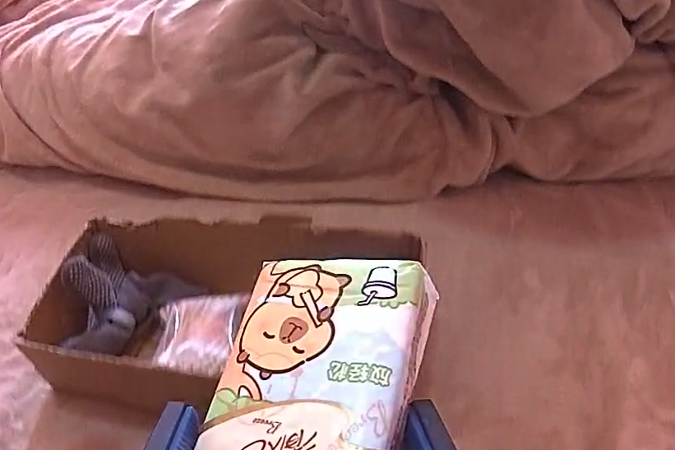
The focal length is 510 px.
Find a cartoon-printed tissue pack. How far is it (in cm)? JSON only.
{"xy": [323, 372], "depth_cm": 10.8}
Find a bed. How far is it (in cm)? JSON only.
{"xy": [592, 333], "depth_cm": 31.6}
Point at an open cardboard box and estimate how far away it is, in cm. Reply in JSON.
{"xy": [76, 364], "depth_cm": 28.9}
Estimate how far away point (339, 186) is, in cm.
47.4
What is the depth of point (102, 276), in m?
0.34
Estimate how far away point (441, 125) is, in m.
0.44
